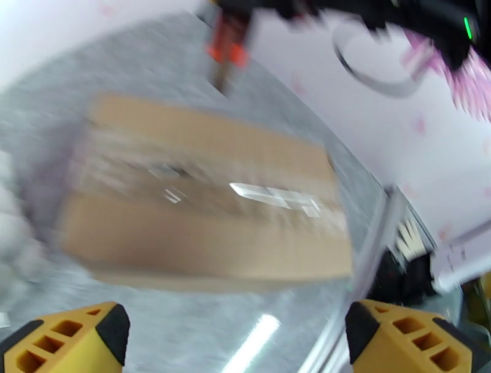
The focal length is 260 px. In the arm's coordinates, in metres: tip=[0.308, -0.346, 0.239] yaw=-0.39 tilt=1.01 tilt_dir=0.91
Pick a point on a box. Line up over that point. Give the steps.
Box: at (191, 200)
Spot straight below the gripper: (167, 312)
Offset right in the picture ≈ -0.009 m (as if seen from straight overhead; perspective puts the point's pixel right of the landing spot)
Offset up in the picture ≈ 0.078 m
Picture right, in the arm's axes = (cos(yaw), sin(yaw)) = (cos(-0.39), sin(-0.39)) = (0.925, -0.380)
Picture up, in the arm's axes = (-sin(yaw), cos(yaw)) = (0.380, 0.925)
Move = offset right × picture right + offset up × picture up = -0.009 × (0.925, -0.380) + 0.078 × (0.380, 0.925) = (0.021, 0.076) m
New position = tip + move = (0.308, -0.346) + (0.021, 0.076) = (0.329, -0.270) m
Length of the move = √(0.021² + 0.076²) = 0.079 m
Already lined up (within 0.02 m)? 0.079 ≥ 0.02, so no
